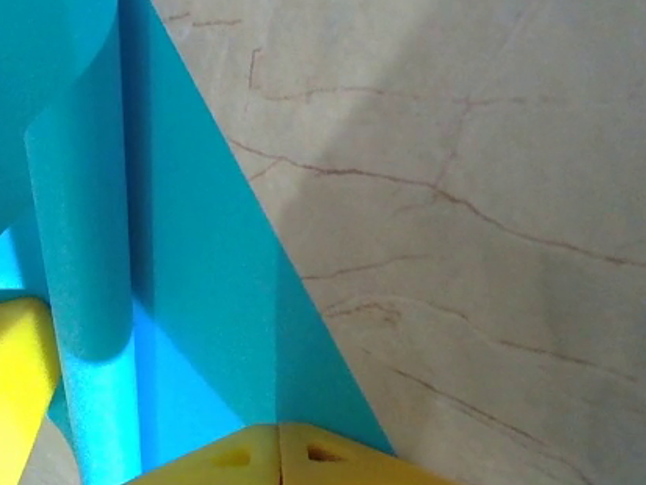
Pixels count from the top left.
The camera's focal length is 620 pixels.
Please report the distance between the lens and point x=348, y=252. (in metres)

0.071

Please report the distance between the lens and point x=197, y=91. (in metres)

0.075

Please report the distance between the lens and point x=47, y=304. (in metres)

0.118

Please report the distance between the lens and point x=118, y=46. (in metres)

0.079

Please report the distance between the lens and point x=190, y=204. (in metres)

0.084

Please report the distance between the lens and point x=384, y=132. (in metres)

0.062

